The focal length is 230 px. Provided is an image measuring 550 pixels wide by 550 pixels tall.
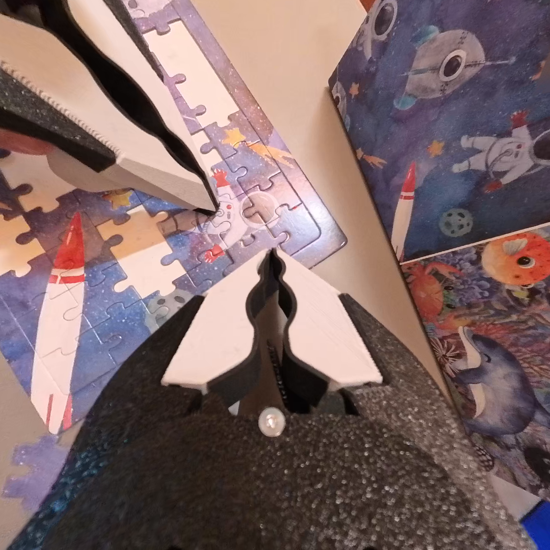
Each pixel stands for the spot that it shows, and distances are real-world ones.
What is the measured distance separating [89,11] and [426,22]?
0.498 ft

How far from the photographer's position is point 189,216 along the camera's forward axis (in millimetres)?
154

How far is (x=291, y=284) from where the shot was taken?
4.01 inches

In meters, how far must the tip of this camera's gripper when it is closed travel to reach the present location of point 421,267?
0.100

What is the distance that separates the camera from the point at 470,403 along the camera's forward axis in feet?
0.500

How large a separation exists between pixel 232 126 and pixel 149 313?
141 mm

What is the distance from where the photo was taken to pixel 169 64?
0.541 feet

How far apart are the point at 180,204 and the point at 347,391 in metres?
0.124

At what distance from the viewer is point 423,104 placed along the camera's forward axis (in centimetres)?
12.8

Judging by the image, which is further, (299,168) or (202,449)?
(299,168)

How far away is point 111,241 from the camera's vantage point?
0.480 feet

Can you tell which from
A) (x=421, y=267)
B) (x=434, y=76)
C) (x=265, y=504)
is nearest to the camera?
(x=265, y=504)

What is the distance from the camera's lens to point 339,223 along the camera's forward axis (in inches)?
6.67

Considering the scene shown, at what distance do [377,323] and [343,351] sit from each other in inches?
0.75

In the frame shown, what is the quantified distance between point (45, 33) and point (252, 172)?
107mm

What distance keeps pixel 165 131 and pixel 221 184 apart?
5.0 cm

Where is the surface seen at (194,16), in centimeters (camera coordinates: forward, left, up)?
(17.1, 6.0, 19.1)

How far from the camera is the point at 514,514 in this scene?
162 millimetres

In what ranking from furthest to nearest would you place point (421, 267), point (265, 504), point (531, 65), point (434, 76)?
point (421, 267) → point (434, 76) → point (531, 65) → point (265, 504)

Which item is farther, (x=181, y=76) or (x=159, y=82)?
(x=181, y=76)

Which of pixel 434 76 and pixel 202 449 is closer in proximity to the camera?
pixel 202 449

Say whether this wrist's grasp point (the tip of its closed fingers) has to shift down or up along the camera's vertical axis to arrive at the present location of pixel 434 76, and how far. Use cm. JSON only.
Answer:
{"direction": "up", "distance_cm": 8.8}

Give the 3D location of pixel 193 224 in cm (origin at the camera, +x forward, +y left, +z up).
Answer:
(15.4, 5.5, 3.4)

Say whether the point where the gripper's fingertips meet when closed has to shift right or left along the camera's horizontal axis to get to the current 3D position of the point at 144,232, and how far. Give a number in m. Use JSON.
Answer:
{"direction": "left", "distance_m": 0.084}

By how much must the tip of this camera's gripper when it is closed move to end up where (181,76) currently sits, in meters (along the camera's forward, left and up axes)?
(0.012, 0.066, 0.126)

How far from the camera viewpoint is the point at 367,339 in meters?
0.076

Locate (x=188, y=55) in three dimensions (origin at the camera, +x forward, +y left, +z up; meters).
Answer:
(0.168, 0.063, 0.159)
